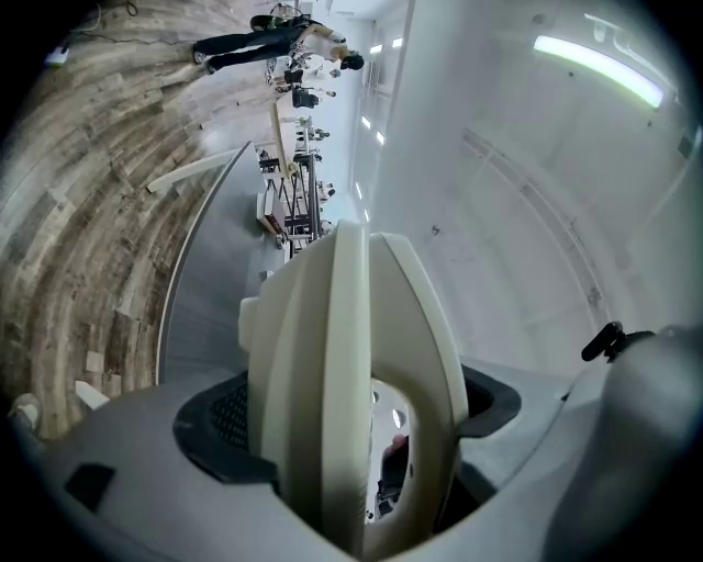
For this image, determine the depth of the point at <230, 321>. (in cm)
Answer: 46.6 cm.
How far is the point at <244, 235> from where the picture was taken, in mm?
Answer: 632 mm.
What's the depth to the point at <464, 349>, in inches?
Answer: 120.6 in.
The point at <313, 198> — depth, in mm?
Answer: 1751 mm.
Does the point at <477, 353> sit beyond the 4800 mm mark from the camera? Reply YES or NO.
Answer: NO.
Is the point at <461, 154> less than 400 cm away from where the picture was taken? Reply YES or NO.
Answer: YES.
